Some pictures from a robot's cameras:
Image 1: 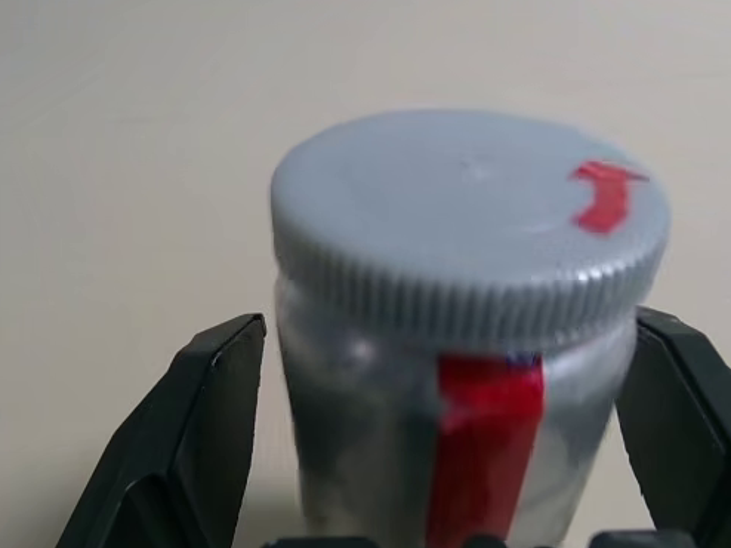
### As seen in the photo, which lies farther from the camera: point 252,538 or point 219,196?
point 219,196

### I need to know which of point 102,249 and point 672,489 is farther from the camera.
point 102,249

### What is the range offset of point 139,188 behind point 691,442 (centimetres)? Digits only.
19.8

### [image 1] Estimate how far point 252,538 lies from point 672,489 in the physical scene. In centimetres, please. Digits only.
10.1

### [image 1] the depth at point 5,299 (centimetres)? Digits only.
21.1

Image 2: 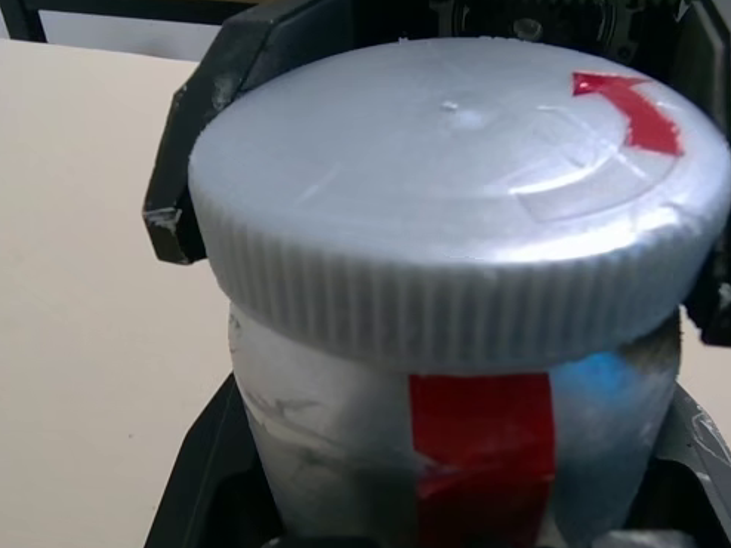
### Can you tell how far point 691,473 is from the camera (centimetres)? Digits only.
7.1

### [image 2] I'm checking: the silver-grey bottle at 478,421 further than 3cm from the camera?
yes

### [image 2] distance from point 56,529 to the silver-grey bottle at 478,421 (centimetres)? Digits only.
19.0

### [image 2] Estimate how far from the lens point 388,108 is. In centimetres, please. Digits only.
7.4

